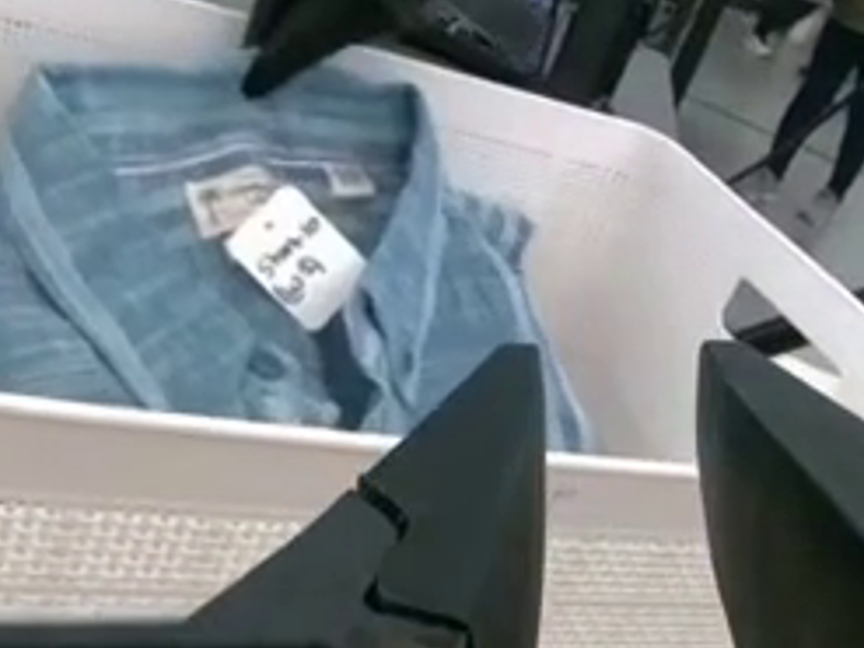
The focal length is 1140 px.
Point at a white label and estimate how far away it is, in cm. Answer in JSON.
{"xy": [292, 246], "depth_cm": 43.5}
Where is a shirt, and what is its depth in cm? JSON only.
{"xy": [103, 306], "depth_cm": 37.0}
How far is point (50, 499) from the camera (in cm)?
22.1
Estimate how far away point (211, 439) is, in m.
0.225
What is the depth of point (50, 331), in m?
0.355
